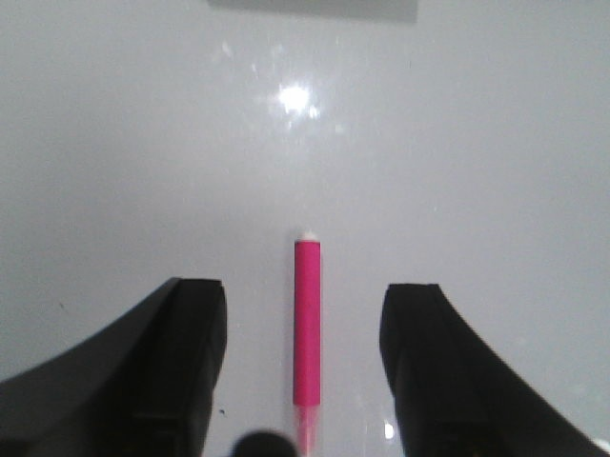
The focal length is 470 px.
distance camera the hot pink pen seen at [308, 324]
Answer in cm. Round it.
Roughly 28 cm
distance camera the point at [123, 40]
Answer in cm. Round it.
Roughly 34 cm
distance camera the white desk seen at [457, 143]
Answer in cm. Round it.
Roughly 30 cm
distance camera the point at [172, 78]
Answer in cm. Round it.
Roughly 33 cm
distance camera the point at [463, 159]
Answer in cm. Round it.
Roughly 30 cm
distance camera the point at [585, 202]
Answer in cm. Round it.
Roughly 28 cm
